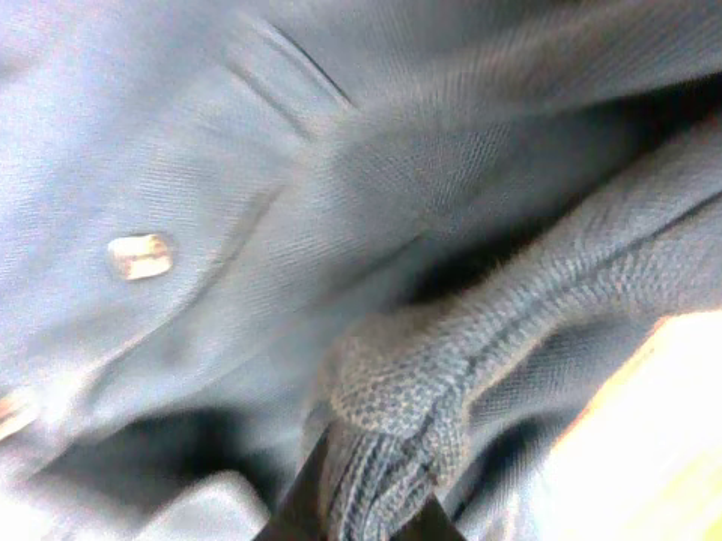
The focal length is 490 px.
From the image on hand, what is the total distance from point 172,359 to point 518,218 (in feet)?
0.39

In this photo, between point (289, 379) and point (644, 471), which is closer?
point (289, 379)

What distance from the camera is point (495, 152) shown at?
153 millimetres

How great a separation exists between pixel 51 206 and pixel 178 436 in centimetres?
8.5

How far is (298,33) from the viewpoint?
13.6 cm

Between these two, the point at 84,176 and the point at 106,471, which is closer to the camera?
the point at 84,176

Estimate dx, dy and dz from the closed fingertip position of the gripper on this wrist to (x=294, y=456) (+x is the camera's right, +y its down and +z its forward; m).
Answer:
(-0.024, 0.032, 0.078)

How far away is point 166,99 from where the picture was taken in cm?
13.4

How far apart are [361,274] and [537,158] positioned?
0.07m

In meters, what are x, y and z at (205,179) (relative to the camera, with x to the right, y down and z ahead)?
(-0.045, -0.026, 0.141)

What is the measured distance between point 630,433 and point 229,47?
0.21 meters

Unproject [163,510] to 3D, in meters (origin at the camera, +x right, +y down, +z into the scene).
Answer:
(-0.067, 0.082, 0.165)

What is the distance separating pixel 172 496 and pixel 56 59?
0.14 metres

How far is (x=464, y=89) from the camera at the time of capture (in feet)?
0.47

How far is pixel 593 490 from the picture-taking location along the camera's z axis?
7.80 inches

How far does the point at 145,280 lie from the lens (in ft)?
0.48

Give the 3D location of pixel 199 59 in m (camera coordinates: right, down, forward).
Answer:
(-0.044, -0.058, 0.133)

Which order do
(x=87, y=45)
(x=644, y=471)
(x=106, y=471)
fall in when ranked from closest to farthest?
1. (x=87, y=45)
2. (x=106, y=471)
3. (x=644, y=471)

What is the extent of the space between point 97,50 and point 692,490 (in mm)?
276

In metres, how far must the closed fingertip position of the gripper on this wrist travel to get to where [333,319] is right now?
0.07

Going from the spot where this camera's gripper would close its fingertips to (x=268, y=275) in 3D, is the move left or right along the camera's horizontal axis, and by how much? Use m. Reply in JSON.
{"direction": "left", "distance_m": 0.030}

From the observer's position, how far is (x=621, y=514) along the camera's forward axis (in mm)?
202

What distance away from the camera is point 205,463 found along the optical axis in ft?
0.56

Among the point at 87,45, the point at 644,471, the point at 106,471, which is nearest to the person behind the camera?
the point at 87,45

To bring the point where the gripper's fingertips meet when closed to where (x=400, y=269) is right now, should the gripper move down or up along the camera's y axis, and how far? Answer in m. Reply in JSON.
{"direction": "up", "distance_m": 0.034}

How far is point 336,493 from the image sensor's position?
67 mm
